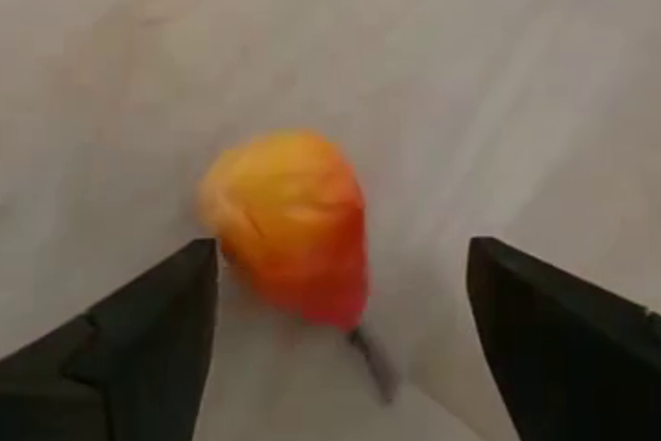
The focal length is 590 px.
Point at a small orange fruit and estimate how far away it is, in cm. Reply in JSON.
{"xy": [290, 225], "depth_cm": 10.3}
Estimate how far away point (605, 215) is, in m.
0.136
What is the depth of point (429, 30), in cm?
14.1
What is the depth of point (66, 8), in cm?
13.0
